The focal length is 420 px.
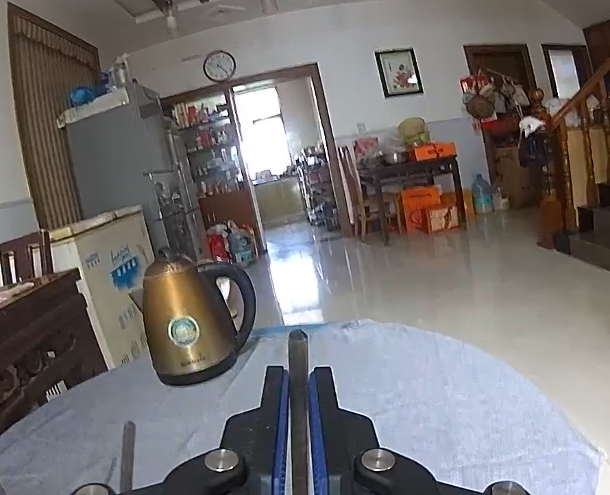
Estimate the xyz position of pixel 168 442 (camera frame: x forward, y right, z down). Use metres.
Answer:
(0.502, -0.182, 0.262)

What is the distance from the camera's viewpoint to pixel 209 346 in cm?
67.4

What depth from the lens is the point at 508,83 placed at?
449.2 cm

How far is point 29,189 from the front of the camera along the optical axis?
2.244 m

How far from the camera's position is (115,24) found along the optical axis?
337.1 centimetres

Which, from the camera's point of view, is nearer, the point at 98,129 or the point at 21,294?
the point at 21,294

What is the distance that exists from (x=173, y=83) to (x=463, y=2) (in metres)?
3.587

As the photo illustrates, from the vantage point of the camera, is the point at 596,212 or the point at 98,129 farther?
the point at 98,129

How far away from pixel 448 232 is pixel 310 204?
5.647 ft

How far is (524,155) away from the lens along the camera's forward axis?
2.752 metres

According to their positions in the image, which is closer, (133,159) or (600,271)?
(600,271)

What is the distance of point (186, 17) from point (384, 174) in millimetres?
2589

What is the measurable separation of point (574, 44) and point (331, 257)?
4.478 meters

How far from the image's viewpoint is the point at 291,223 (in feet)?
16.626

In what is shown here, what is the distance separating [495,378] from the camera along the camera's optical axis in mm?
502

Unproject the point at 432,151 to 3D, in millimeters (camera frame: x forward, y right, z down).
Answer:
(3903, 1243, -938)

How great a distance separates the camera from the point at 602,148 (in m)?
2.578
